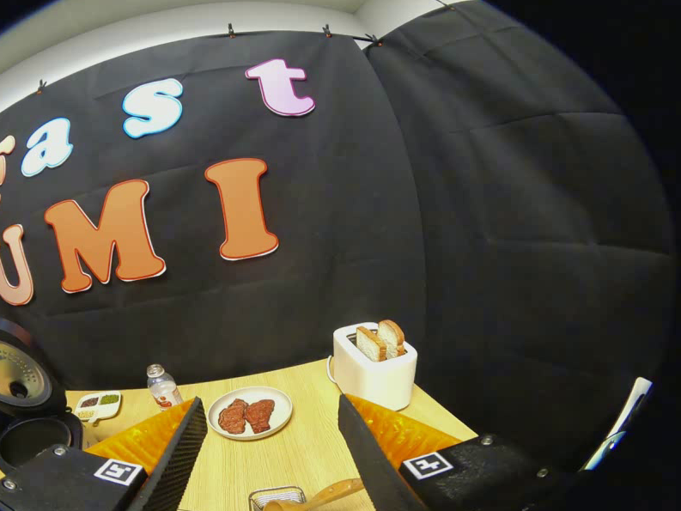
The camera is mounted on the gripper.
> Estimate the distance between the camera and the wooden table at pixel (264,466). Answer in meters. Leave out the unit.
0.341
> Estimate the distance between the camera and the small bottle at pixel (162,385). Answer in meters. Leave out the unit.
0.415
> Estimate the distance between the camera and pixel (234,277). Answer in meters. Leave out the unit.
0.706
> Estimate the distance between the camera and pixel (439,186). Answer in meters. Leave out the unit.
0.800
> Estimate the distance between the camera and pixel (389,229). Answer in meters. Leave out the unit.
0.867
